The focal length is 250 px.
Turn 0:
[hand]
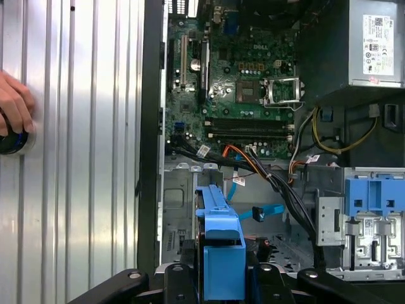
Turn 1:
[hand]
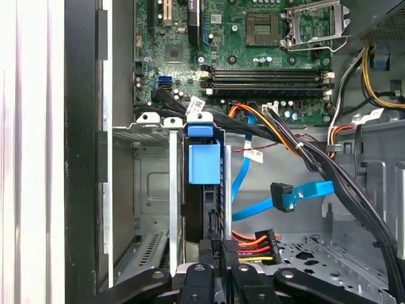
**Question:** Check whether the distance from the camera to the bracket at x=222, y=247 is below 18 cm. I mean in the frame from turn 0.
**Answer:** yes

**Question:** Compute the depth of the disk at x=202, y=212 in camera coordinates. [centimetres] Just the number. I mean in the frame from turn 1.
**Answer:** 17.4

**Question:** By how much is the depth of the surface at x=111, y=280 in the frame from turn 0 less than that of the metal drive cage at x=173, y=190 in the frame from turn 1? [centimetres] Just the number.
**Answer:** 7.0

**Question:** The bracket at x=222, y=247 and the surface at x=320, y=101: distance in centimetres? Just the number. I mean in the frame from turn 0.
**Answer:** 36.5

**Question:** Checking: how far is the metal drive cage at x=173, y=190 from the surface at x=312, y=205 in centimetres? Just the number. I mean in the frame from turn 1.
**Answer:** 23.4

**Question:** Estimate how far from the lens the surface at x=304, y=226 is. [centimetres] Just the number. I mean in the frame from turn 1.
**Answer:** 33.1

